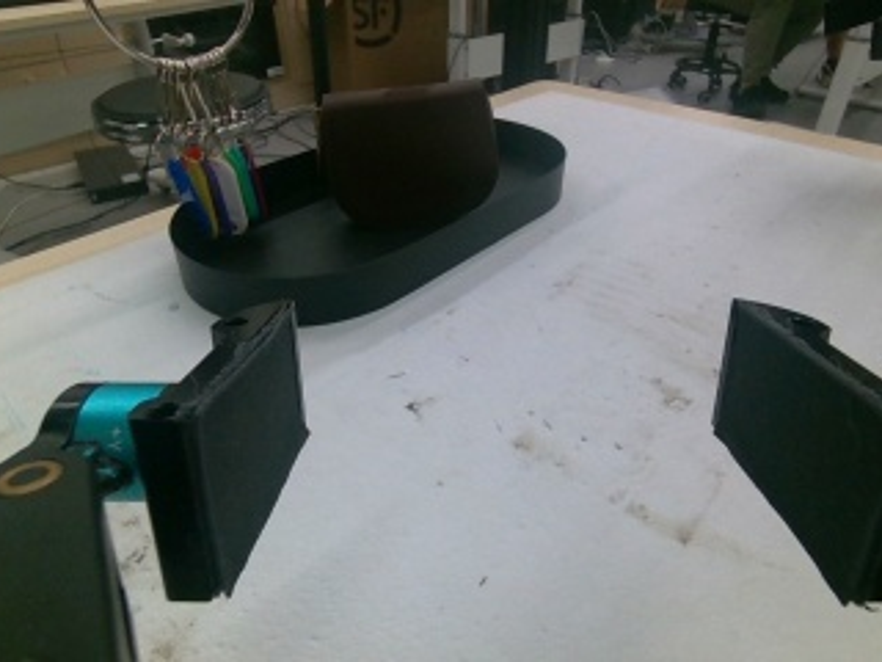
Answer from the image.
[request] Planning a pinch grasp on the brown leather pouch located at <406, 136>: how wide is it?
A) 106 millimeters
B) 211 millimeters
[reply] A) 106 millimeters
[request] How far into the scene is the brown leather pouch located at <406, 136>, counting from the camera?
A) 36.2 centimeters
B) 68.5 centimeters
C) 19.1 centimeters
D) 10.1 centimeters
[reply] A) 36.2 centimeters
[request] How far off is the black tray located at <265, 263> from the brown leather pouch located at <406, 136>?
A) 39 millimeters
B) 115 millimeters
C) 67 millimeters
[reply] B) 115 millimeters
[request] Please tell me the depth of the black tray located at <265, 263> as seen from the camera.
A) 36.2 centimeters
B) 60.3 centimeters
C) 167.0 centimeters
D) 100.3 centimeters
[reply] A) 36.2 centimeters
